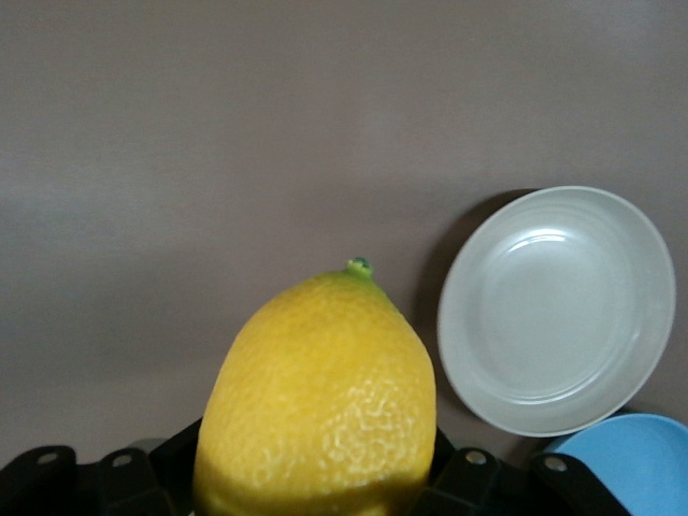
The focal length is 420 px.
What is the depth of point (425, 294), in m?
0.321
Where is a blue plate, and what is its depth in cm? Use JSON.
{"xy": [636, 452], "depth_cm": 36.8}
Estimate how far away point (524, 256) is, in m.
0.319
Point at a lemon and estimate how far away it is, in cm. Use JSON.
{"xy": [318, 425], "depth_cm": 9.0}
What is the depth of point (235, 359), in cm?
10.7
